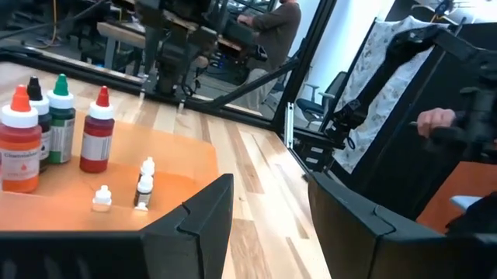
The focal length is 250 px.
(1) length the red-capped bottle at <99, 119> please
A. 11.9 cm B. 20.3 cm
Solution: A
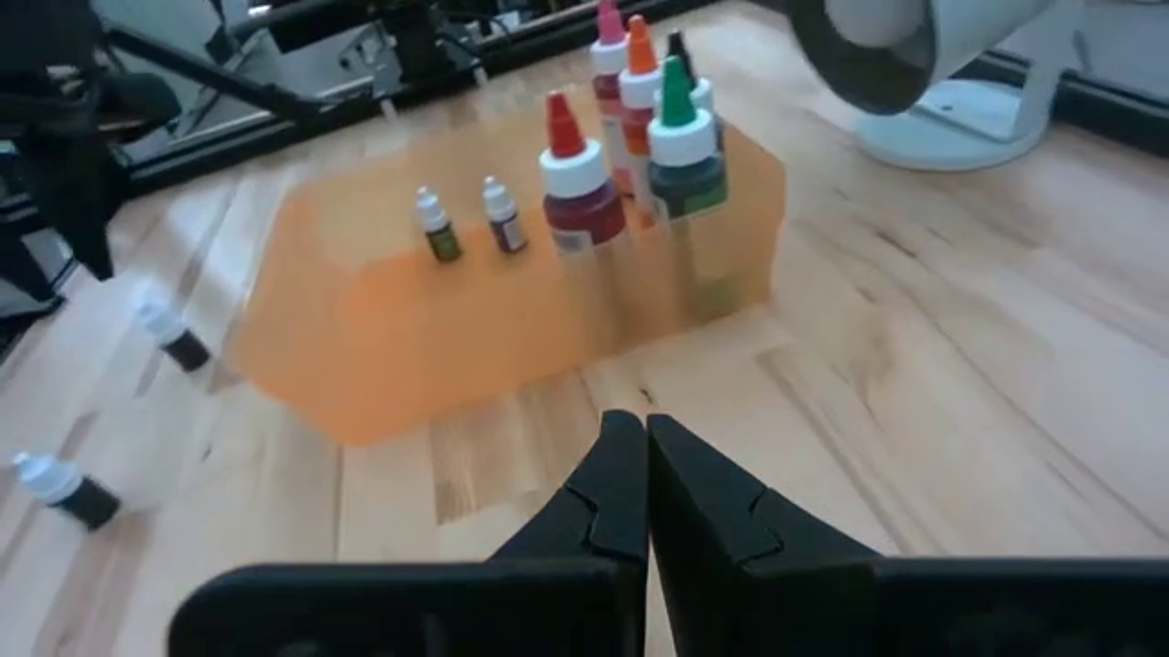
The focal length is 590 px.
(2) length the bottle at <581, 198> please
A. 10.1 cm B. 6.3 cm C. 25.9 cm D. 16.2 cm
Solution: B
